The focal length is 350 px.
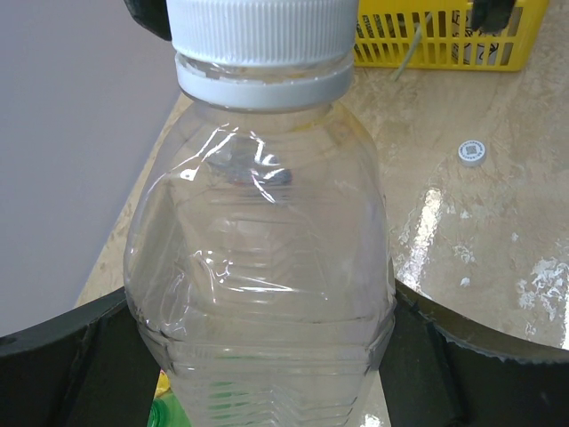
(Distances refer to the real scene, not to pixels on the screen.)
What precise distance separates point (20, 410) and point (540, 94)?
0.53 metres

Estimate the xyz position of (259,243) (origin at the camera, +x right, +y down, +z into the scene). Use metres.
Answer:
(-0.007, 0.006, 0.082)

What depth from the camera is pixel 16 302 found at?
0.54 meters

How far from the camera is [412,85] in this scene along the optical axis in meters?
0.49

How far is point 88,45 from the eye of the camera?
1.871ft

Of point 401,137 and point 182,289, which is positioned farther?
point 401,137

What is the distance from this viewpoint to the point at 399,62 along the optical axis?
496 mm

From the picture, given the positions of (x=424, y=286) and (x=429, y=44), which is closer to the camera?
(x=424, y=286)

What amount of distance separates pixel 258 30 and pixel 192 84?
0.02 meters

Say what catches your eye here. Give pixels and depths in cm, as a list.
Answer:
- loose white cap [472, 152]: 40.9 cm

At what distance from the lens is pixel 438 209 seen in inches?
16.19

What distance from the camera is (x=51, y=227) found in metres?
0.57

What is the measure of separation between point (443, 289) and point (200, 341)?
0.35 m

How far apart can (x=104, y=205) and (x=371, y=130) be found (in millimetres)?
492

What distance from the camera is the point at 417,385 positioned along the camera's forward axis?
0.09 metres

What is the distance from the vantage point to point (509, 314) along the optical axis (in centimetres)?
34.3

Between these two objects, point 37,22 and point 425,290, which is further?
point 37,22

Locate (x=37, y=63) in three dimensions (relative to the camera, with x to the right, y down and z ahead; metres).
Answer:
(-0.380, -0.230, 0.516)
